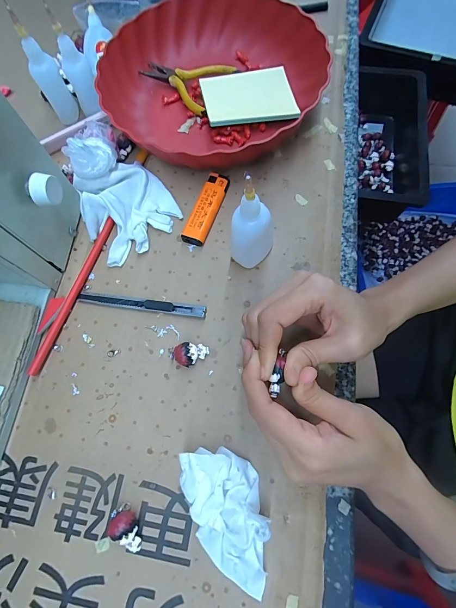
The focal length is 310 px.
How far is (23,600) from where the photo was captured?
22.5 centimetres

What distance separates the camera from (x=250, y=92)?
0.371m

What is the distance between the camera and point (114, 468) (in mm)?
251

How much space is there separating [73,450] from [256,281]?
0.215 m

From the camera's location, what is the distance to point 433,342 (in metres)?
0.380

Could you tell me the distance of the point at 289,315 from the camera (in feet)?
0.686

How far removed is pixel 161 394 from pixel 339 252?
214 millimetres

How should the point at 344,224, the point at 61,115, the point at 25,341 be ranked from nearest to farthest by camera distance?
the point at 25,341, the point at 344,224, the point at 61,115

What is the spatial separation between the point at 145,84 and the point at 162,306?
303mm

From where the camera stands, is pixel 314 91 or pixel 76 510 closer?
pixel 76 510

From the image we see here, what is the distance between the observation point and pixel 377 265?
1088 mm

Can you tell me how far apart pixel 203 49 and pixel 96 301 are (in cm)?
36.8

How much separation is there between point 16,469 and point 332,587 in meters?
0.262

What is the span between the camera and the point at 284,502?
0.768 feet

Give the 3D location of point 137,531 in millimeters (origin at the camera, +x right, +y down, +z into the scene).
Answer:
(-67, 168, 229)

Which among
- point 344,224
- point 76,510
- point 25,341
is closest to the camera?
point 76,510

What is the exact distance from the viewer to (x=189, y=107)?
36.3cm

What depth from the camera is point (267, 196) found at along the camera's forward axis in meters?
0.324

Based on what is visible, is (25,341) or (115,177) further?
(115,177)

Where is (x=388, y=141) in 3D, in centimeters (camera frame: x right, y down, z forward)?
(33.6, -34.1, 64.7)

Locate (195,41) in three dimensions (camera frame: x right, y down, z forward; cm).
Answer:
(-4.3, -34.5, 40.6)

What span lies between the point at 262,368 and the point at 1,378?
0.223m

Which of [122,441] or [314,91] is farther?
[314,91]
